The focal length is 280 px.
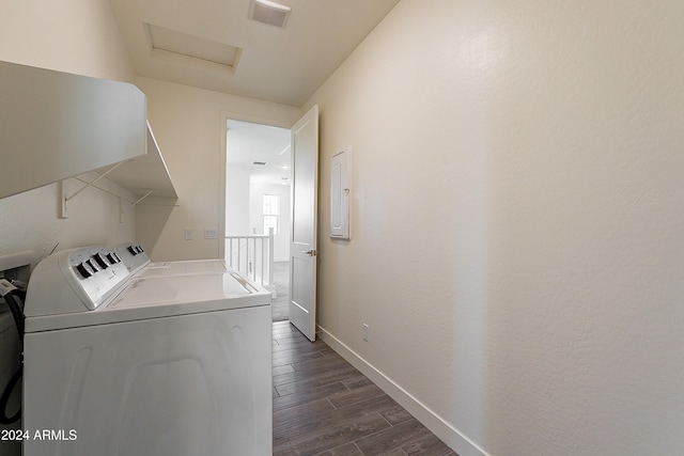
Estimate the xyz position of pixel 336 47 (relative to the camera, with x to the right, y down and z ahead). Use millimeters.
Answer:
(-47, -1455, 2287)

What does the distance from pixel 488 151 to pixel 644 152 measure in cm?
51

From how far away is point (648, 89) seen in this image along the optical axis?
0.83m

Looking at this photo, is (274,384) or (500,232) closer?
(500,232)

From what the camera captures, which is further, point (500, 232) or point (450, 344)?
point (450, 344)

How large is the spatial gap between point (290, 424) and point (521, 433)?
1.15 m

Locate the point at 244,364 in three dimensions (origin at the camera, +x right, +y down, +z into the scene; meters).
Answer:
(-0.32, 0.45, 0.94)

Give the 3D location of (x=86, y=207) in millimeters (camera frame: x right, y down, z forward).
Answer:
(-1312, -104, 1455)

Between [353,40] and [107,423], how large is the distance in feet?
8.39

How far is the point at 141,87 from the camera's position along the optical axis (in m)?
2.66

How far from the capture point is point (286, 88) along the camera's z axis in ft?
9.57

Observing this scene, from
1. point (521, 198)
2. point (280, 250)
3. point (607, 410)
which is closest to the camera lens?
point (607, 410)

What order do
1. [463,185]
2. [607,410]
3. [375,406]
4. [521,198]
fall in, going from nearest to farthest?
[607,410], [521,198], [463,185], [375,406]

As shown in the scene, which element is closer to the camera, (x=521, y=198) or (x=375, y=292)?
(x=521, y=198)

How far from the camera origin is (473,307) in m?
1.33

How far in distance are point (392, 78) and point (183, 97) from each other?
2166mm

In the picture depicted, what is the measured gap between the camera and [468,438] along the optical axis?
1.35 meters

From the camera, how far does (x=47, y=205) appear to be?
1081 millimetres

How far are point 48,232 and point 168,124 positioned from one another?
2.05 metres

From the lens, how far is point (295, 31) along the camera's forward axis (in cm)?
208

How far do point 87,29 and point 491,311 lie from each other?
2.38m

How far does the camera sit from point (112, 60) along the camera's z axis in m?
1.87

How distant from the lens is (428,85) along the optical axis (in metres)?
1.59
